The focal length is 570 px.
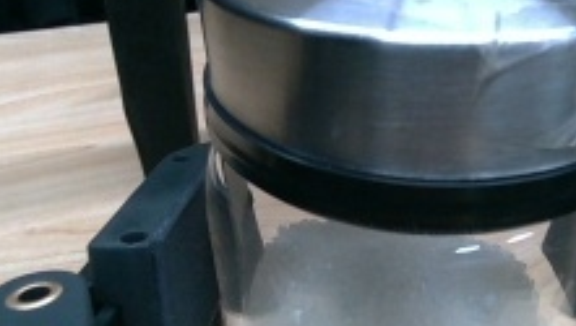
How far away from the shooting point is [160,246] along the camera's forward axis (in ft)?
0.248

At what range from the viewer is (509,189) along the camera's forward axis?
0.057 meters

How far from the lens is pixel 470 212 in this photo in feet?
0.190

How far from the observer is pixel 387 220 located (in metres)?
0.060

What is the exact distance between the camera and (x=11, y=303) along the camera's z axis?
0.234 feet

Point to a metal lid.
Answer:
(433,32)

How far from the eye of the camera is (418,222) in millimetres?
59

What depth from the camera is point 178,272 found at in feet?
0.266
